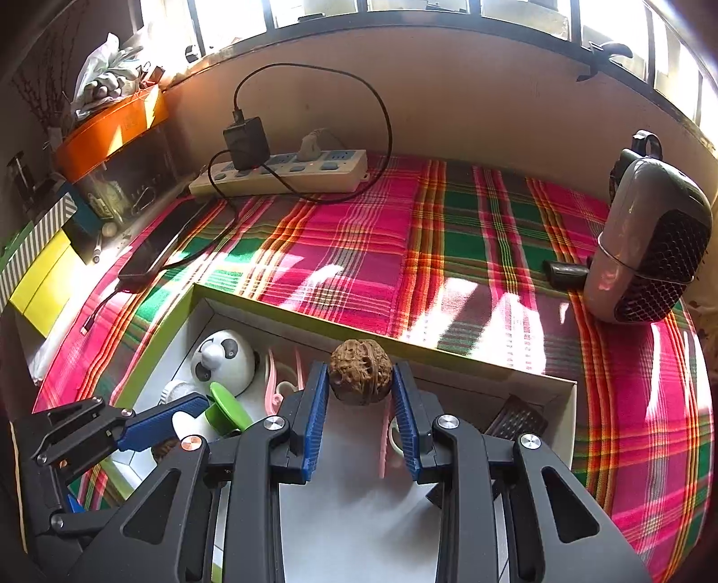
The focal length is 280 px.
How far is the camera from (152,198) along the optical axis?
383mm

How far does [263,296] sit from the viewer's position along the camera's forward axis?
0.661 ft

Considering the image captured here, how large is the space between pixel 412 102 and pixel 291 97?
0.17 meters

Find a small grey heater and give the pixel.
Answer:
(651, 251)

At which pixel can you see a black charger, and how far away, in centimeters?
[245, 142], 28.8 centimeters

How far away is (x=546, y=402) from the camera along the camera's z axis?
4.54 inches

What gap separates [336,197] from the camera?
286 mm

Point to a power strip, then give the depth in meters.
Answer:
[282, 170], 0.300 meters

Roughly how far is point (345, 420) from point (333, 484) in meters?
0.04

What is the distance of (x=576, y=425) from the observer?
115 mm

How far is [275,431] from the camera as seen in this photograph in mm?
73

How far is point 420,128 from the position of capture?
1.026 ft

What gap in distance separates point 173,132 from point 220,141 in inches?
4.45

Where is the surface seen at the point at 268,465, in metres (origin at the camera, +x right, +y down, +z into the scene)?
(-0.023, 0.044, 0.061)

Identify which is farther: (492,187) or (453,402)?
(492,187)

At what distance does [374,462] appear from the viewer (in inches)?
4.86

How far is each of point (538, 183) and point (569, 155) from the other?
7.2 cm

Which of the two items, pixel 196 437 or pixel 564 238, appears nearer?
pixel 196 437

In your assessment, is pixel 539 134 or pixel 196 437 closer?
pixel 196 437

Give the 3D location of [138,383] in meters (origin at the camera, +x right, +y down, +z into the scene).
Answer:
(-0.141, 0.054, 0.131)
